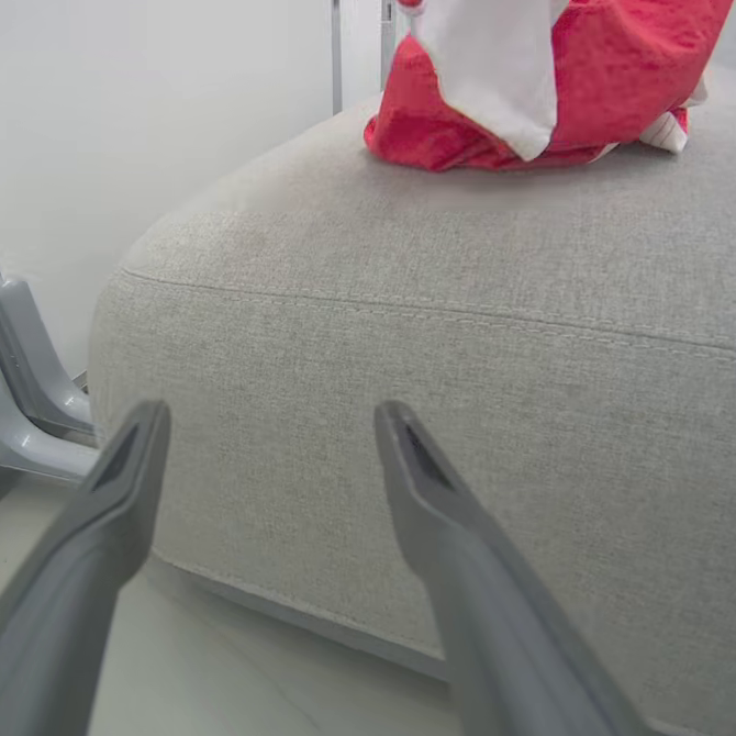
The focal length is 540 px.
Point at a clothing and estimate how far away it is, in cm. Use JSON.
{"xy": [619, 77], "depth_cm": 26.4}
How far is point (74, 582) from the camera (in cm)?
6.9
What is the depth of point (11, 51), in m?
0.536
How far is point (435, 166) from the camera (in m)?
0.319
